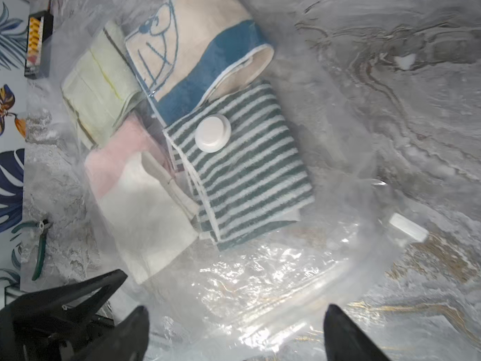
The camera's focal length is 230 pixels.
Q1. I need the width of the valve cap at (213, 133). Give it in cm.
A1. 5.8 centimetres

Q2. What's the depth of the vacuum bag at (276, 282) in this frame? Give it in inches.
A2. 13.5 inches

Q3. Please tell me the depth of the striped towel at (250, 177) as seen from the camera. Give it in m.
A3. 0.339 metres

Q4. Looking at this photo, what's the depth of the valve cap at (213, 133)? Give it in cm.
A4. 34.2 centimetres

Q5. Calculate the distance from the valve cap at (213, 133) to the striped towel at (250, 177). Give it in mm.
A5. 81 millimetres

